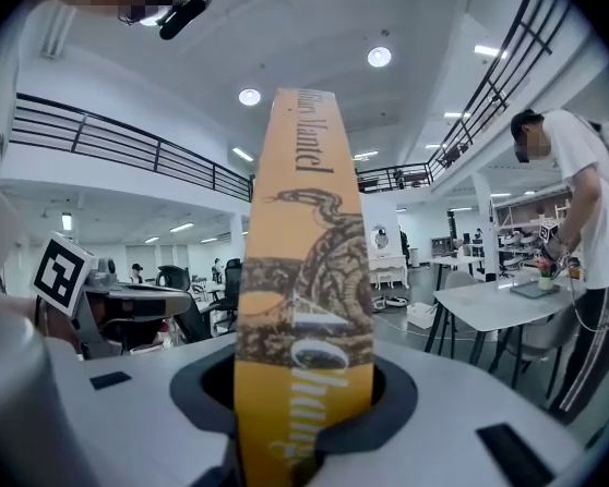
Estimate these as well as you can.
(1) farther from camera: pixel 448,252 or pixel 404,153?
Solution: Pixel 404,153
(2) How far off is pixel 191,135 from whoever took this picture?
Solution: 3.16 m
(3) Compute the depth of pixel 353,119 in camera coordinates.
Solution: 5.33 m
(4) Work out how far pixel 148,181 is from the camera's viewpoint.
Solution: 2.01 m
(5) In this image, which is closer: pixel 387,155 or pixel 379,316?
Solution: Pixel 379,316
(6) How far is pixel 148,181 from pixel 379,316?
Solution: 4.31 m
